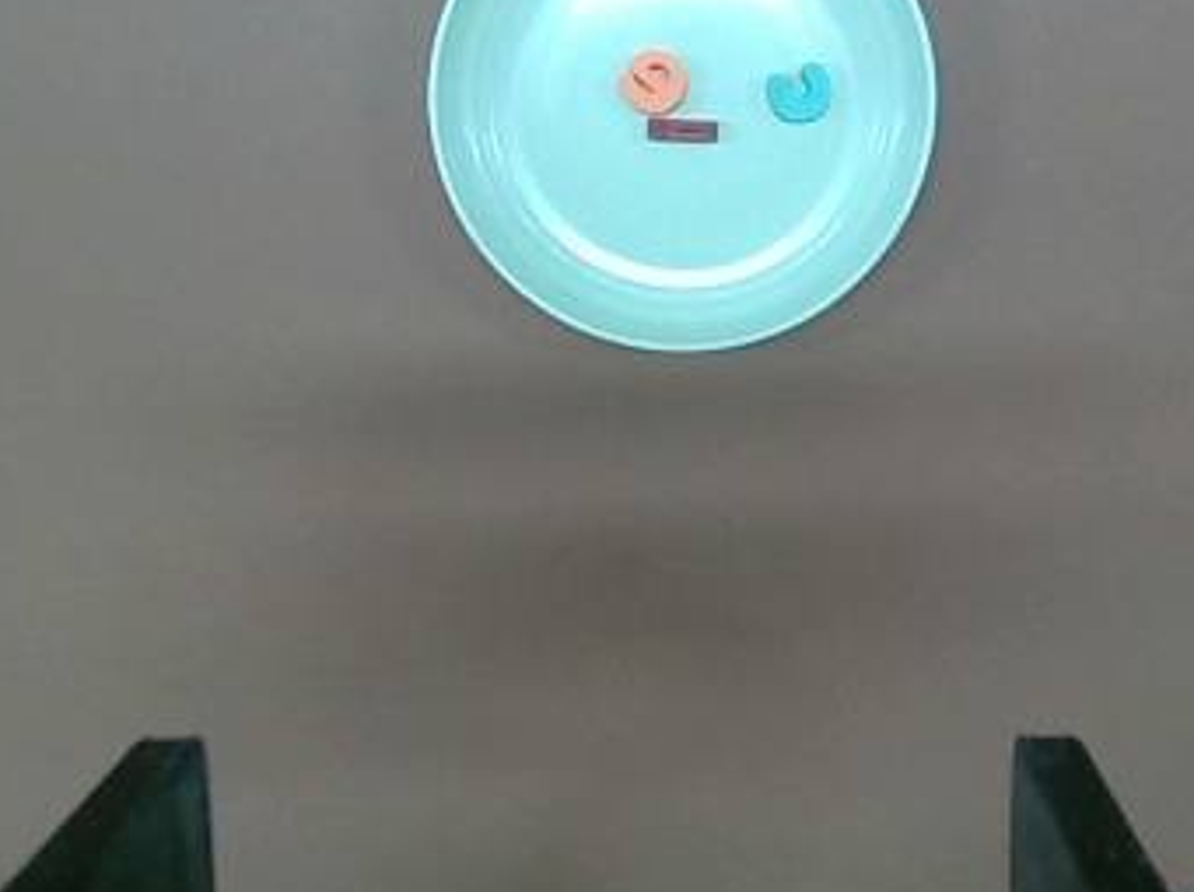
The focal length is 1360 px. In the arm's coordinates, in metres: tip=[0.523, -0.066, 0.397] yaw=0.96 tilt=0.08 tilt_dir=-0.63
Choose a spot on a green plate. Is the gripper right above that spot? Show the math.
Green plate: pixel (551, 204)
Where the gripper would land: (676, 242)
Gap right in the picture ≈ -0.050 m
Gap up in the picture ≈ 0.016 m
Picture right, in the arm's axes = (cos(yaw), sin(yaw)) = (cos(0.96), sin(0.96)) = (0.574, 0.819)
Picture up, in the arm's axes = (-sin(yaw), cos(yaw)) = (-0.819, 0.574)
Move = gap right × picture right + gap up × picture up = -0.050 × (0.574, 0.819) + 0.016 × (-0.819, 0.574) = (-0.042, -0.032) m
Target = tip + move = (0.523, -0.066) + (-0.042, -0.032) = (0.481, -0.098) m
Distance to move = √((-0.042)² + (-0.032)²) = 0.053 m
Lined up (within 0.02 m)? 0.053 ≥ 0.02, so no
